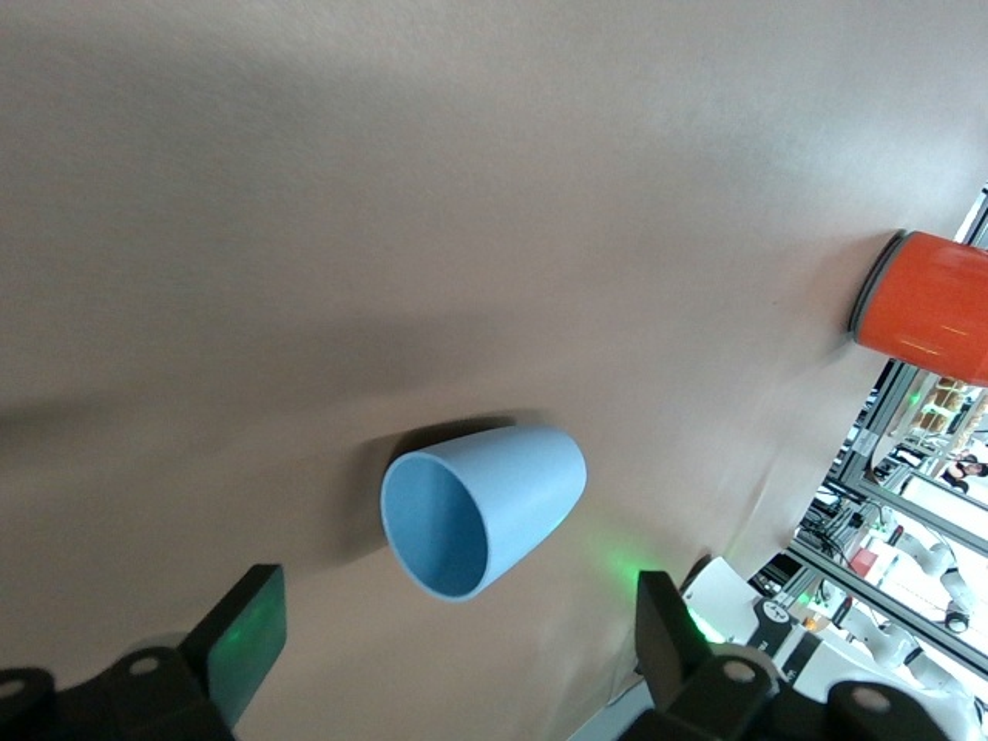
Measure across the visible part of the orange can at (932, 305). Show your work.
True span ≈ 17.6 cm
Endpoints: (915, 364), (951, 241)
Span in the image = sqrt((951 - 915)^2 + (364 - 241)^2) = 128 px
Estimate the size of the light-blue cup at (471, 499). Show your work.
True span ≈ 11.6 cm
Endpoints: (397, 557), (561, 431)
Span in the image = sqrt((561 - 397)^2 + (557 - 431)^2) = 207 px
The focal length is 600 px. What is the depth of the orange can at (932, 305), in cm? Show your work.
Depth = focal length * true span / span in the image = 600 * 17.6 / 128 = 82.5 cm
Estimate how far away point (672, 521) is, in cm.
71.1
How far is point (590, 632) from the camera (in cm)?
68.2
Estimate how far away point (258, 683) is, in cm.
13.6
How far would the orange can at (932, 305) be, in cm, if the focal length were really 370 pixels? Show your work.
Depth = focal length * true span / span in the image = 370 * 17.6 / 128 = 50.9 cm
